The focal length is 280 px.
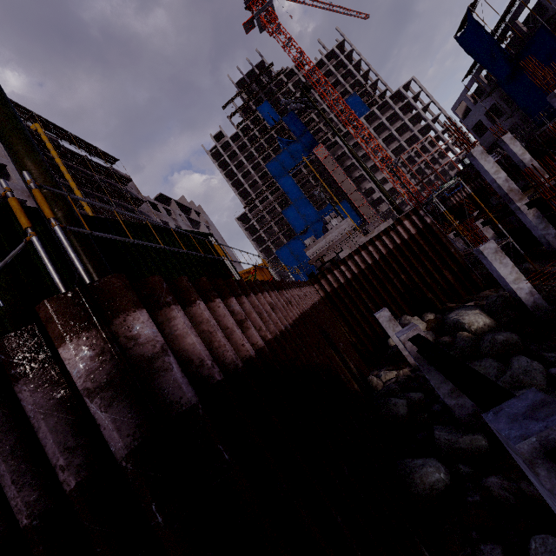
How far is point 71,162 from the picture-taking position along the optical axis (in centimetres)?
3294

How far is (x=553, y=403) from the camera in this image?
2.66 meters

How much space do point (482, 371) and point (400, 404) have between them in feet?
10.6

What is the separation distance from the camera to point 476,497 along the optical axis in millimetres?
5461

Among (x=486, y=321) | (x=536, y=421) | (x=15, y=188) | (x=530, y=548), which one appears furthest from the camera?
(x=15, y=188)

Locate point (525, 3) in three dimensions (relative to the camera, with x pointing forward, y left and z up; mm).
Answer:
(26625, -23671, 26251)

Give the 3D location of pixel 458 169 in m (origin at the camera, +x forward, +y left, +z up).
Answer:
(66.56, -43.16, 25.90)

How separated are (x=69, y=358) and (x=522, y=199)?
20.8m

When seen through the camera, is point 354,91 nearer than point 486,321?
No

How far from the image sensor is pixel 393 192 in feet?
252

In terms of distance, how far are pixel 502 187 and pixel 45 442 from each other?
2078 centimetres

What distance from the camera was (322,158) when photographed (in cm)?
7419

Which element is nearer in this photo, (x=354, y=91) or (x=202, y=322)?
(x=202, y=322)

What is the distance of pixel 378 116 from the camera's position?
78062mm

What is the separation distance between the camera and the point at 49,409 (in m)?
2.03

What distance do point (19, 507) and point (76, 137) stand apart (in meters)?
43.9

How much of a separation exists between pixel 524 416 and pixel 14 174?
35.2 meters

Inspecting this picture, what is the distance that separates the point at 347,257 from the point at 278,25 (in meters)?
81.5

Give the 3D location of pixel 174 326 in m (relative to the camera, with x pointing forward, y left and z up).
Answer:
(2.64, 0.98, -0.46)

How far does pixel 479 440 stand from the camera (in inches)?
259

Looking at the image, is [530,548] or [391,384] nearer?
[530,548]

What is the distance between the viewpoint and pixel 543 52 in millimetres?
27719

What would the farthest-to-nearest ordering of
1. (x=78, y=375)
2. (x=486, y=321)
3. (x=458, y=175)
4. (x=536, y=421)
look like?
(x=458, y=175), (x=486, y=321), (x=536, y=421), (x=78, y=375)
